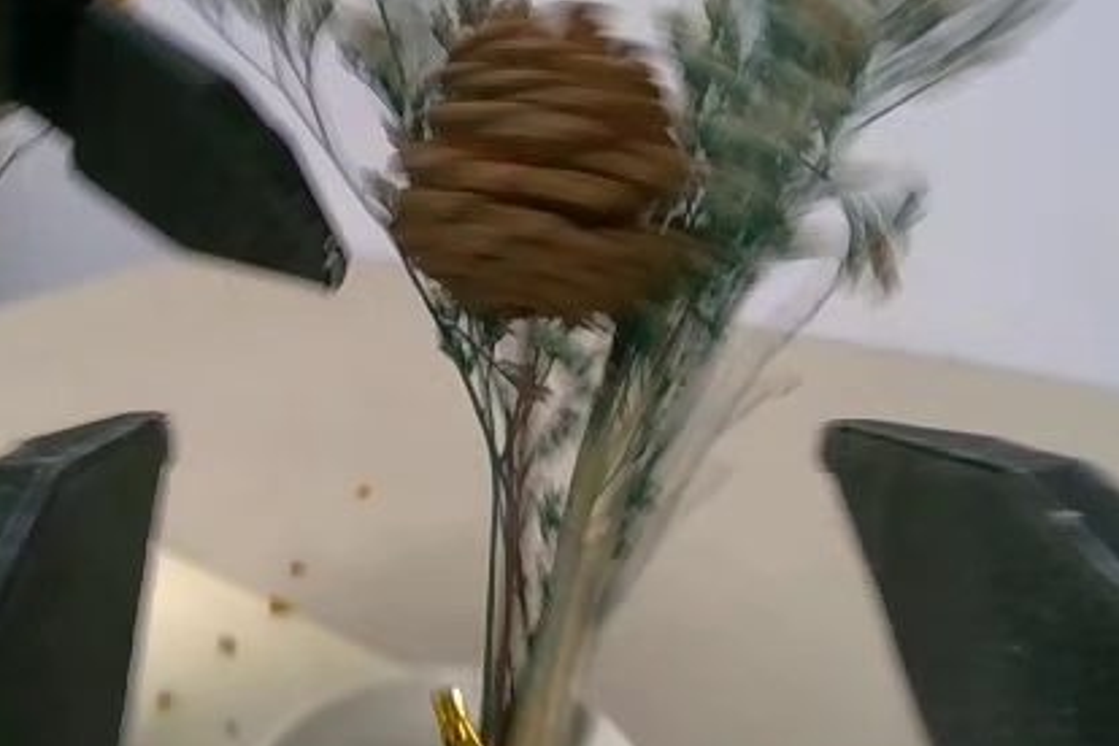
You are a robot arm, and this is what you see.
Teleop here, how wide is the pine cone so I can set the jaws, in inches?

About 1.3 inches

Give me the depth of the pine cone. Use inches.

About 4.5 inches

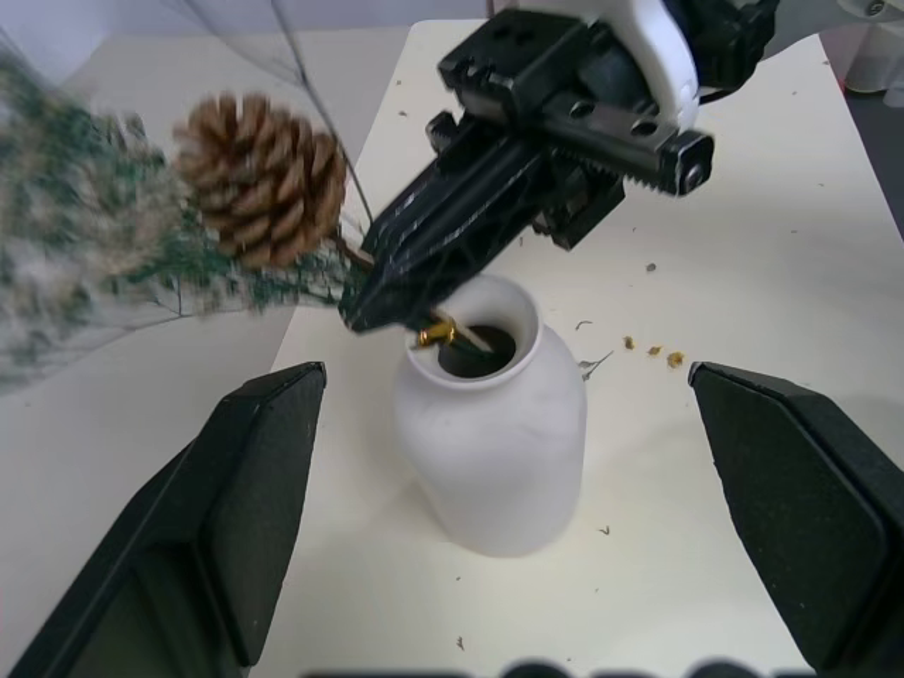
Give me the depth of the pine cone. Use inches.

About 5.1 inches

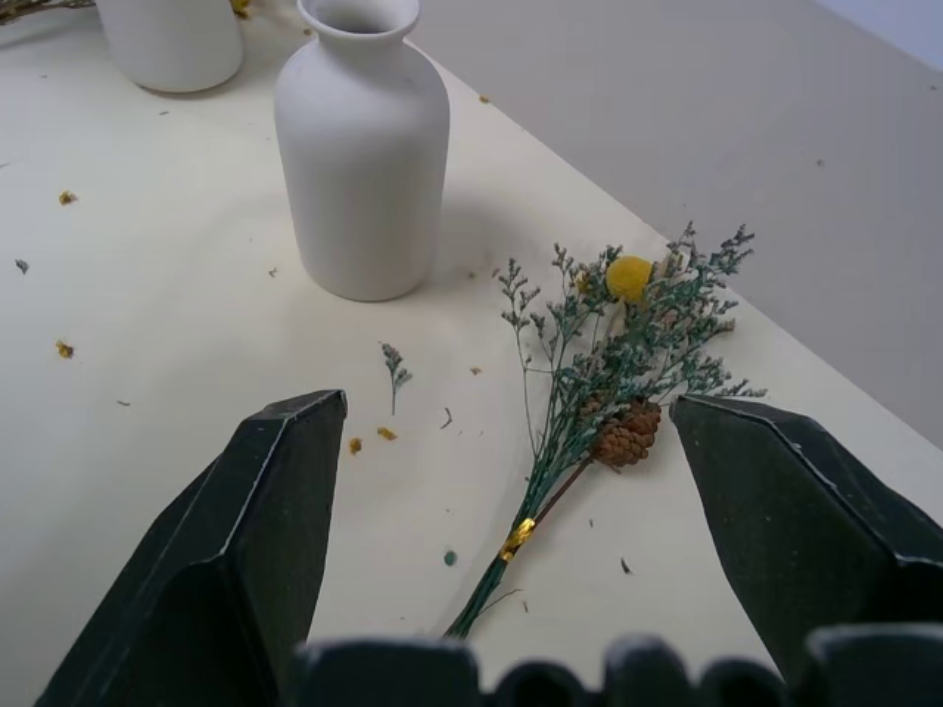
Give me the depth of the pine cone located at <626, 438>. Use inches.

About 10.3 inches

